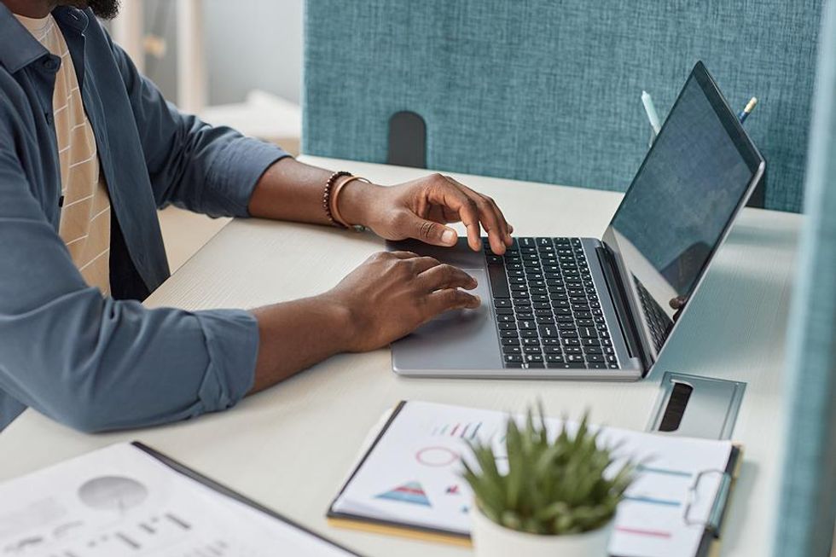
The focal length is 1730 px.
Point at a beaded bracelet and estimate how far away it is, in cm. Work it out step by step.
Position in the image: (328, 196)
Edge pixels: (328, 222), (334, 172)
Span in pixels = √((334 - 328)² + (222 - 172)²) = 50 px
True span ≈ 5.6 cm
Depth = focal length · true span / span in pixels = 1730 · 5.6 / 50 = 193.8 cm
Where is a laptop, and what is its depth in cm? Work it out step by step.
Position in the image: (605, 272)
Edge pixels: (403, 374), (756, 149)
Span in pixels = √((756 - 403)² + (374 - 149)²) = 419 px
True span ≈ 41.3 cm
Depth = focal length · true span / span in pixels = 1730 · 41.3 / 419 = 170.5 cm
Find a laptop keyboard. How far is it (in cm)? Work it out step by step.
Position in the image: (548, 306)
Edge pixels: (515, 240), (582, 368)
Span in pixels = √((582 - 515)² + (368 - 240)²) = 144 px
True span ≈ 14.4 cm
Depth = focal length · true span / span in pixels = 1730 · 14.4 / 144 = 173.0 cm
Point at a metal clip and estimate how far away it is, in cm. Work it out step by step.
Position in the image: (716, 503)
Edge pixels: (699, 525), (719, 470)
Span in pixels = √((719 - 699)² + (525 - 470)²) = 59 px
True span ≈ 4.7 cm
Depth = focal length · true span / span in pixels = 1730 · 4.7 / 59 = 137.8 cm
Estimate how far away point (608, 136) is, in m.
2.174
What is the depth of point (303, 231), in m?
1.959
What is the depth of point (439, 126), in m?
2.223
